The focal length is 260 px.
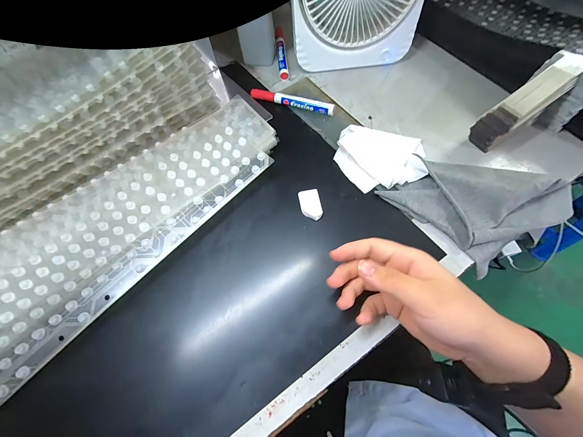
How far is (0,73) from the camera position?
0.311 m

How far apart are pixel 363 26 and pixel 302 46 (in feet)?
0.320

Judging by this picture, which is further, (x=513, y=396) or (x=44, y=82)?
(x=44, y=82)

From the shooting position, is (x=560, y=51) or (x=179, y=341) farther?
(x=560, y=51)

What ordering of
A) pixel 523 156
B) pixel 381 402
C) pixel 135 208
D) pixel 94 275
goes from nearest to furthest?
pixel 94 275 < pixel 135 208 < pixel 523 156 < pixel 381 402

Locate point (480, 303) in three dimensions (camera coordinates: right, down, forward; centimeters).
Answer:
(15.6, 7.0, 21.2)

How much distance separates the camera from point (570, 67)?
0.313 m

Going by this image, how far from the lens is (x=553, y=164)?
1.177ft

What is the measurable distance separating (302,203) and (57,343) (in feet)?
1.004

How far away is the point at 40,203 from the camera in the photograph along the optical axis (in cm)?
34.1

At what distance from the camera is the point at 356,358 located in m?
0.259

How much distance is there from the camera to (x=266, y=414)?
0.244 metres

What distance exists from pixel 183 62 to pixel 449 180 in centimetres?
37.0

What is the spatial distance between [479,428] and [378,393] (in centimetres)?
14.4

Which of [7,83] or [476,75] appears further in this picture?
[476,75]

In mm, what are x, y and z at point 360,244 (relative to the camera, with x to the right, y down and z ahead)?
(67, 25, 249)

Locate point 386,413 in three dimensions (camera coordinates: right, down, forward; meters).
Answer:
(0.141, 0.288, 0.379)

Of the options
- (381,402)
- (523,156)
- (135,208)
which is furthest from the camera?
(381,402)

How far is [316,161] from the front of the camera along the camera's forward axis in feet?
1.211

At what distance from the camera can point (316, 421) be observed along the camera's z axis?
0.401 m

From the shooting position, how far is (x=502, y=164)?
35.3 centimetres

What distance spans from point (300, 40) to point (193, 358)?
47.6 centimetres

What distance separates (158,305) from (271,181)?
207 mm
